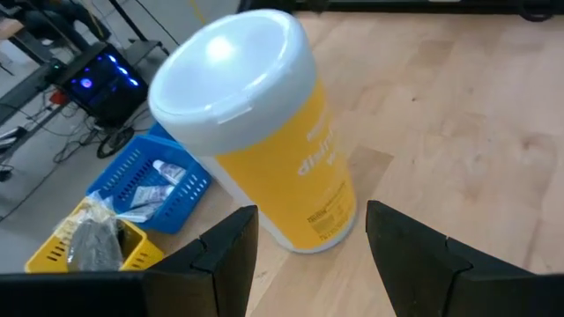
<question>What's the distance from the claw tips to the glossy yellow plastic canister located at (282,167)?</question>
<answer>Around 0.078 m, I'd say.</answer>
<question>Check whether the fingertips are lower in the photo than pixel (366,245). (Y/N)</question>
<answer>N.</answer>
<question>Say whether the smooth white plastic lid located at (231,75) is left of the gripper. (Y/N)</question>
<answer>Y</answer>
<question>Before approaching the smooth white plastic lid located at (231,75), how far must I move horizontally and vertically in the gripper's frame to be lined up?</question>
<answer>It's 0.038 m left and 0.047 m up in the gripper's frame.</answer>
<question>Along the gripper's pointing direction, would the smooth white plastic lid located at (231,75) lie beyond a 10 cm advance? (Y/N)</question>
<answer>N</answer>
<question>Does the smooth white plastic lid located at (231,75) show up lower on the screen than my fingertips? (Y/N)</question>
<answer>N.</answer>
